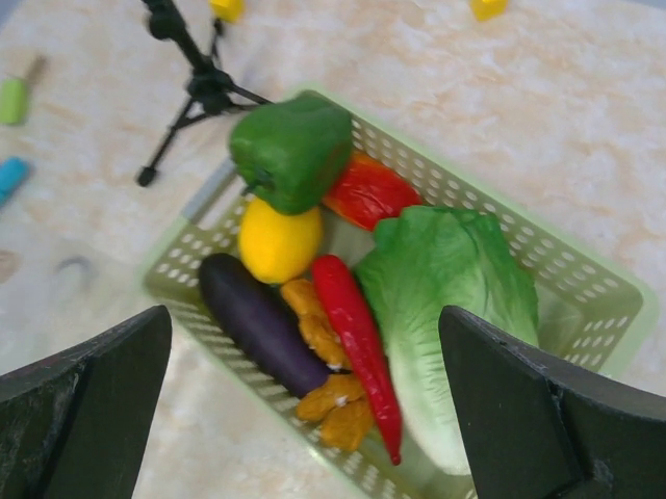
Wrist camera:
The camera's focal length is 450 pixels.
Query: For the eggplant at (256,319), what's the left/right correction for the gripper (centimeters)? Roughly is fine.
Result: left: 4 centimetres
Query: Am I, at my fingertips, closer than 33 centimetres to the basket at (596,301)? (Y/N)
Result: Y
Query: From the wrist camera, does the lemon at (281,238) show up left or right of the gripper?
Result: left
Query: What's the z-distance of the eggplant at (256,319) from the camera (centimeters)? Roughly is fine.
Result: 35 centimetres
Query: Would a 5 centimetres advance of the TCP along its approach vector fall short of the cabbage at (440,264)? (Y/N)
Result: Y
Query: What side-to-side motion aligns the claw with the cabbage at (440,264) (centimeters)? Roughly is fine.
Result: right: 8 centimetres
